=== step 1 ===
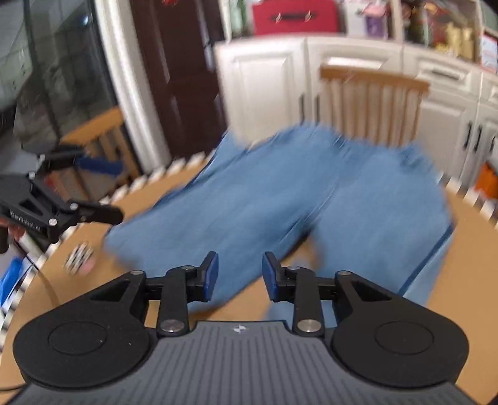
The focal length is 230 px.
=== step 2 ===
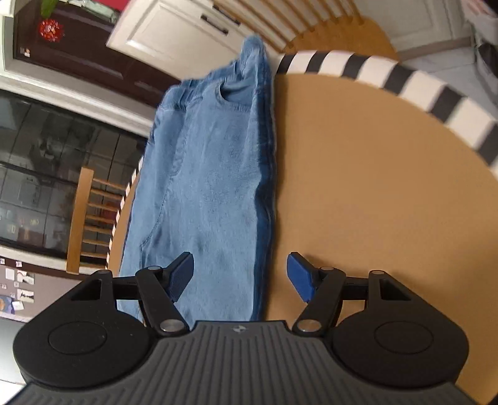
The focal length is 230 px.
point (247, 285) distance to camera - 0.19 metres
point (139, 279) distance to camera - 0.08 metres
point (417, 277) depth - 0.11 metres
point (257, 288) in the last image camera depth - 0.18 metres
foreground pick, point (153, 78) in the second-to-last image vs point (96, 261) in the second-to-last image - Point (96, 261) in the second-to-last image
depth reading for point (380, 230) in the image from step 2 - 0.13 metres
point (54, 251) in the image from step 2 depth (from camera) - 1.46 metres
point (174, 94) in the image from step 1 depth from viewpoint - 1.73 metres
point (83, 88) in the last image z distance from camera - 1.49 metres
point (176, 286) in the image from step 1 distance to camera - 0.08 metres
